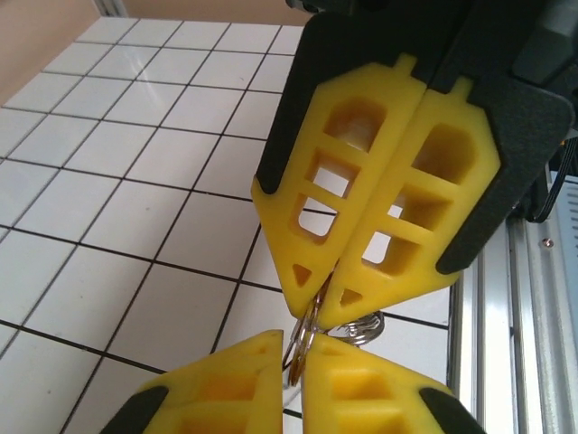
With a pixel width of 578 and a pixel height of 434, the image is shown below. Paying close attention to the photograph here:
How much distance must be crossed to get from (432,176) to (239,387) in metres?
0.059

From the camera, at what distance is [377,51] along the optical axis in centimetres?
7.0

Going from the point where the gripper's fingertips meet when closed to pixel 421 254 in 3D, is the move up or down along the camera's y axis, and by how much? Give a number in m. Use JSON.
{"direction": "up", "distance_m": 0.026}

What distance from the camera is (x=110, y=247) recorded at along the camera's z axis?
0.398 m

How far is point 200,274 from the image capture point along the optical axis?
1.210 ft

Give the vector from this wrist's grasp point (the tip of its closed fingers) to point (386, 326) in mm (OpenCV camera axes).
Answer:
(87, 62, 225)

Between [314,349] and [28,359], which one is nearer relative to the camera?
[314,349]

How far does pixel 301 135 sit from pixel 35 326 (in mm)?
394

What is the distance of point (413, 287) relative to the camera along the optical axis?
0.085 m

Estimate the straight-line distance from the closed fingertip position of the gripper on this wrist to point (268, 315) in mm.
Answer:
249

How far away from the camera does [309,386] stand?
65 mm

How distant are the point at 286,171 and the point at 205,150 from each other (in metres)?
0.414

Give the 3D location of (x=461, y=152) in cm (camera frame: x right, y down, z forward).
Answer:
(3.8, -1.4, 7.6)

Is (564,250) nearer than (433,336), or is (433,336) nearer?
(433,336)

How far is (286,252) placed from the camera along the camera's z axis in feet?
0.292

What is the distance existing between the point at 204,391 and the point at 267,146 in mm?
52

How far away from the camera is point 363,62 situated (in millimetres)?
71

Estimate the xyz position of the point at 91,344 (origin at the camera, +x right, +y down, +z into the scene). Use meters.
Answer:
(-0.186, 0.119, 0.336)

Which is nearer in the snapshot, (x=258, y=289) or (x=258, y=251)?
(x=258, y=289)

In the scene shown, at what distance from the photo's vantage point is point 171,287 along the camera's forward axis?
36.3 cm

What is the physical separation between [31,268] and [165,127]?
24.5 centimetres

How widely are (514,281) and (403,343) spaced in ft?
0.411

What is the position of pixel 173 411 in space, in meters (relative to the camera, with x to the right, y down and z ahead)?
(-0.018, 0.031, 0.058)

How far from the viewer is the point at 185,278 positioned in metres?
0.367

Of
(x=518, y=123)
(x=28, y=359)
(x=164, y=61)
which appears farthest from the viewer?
(x=164, y=61)

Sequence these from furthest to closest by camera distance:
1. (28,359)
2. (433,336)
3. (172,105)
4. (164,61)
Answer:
(164,61) > (172,105) > (28,359) > (433,336)

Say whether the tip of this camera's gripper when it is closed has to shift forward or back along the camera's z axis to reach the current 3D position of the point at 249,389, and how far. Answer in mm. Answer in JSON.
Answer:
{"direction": "back", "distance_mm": 20}
